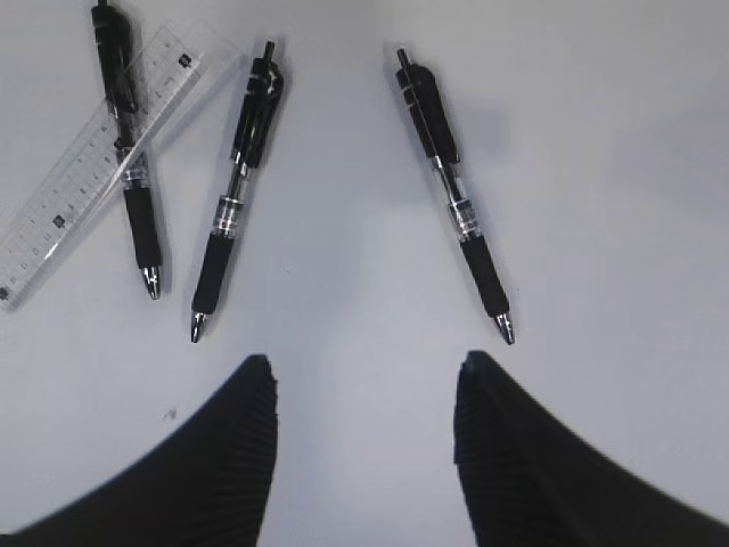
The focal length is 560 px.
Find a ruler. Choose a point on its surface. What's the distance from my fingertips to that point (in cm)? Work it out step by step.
Where the fingertips would meet: at (361, 369), depth ≈ 12.1 cm
Ruler: at (168, 67), depth ≈ 25.6 cm
Ahead = object depth - fingertip depth = 25.6 - 12.1 = 13.5 cm
Right of the fingertips ≈ -8.9 cm
Down from the fingertips ≈ -10.9 cm
Straight-line distance = √(ahead² + right² + down²) = √(13.5² + (-8.9)² + (-10.9)²) = 19.5 cm
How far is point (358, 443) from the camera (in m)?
0.28
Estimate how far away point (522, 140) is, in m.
0.27
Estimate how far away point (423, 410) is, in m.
0.28
